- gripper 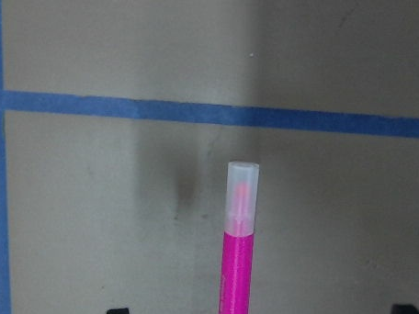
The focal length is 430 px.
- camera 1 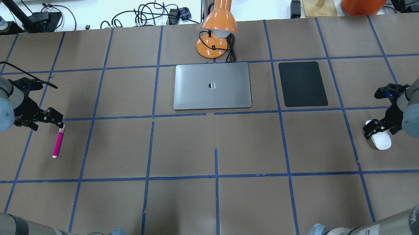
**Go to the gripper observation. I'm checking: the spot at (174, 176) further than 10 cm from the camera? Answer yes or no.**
Yes

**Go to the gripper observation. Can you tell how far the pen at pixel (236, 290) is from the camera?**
About 21.8 cm from the camera.

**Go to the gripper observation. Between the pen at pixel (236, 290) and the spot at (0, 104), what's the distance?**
15.3 cm or so.

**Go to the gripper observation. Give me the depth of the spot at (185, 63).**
Roughly 20.9 cm from the viewpoint.

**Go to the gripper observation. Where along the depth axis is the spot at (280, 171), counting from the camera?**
21.5 cm.

